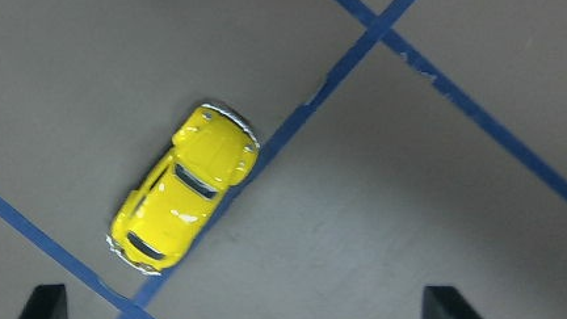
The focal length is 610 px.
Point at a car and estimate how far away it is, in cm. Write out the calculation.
Pixel: (214, 147)
Endpoints: (126, 260), (241, 117)
Size in the image = √((241 - 126)² + (260 - 117)²) = 184 px
Real size ≈ 11.2 cm
Depth = focal length × real size / size in the image = 610 × 11.2 / 184 = 37.1 cm
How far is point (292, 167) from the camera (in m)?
0.357
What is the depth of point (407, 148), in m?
0.352
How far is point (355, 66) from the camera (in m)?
0.346
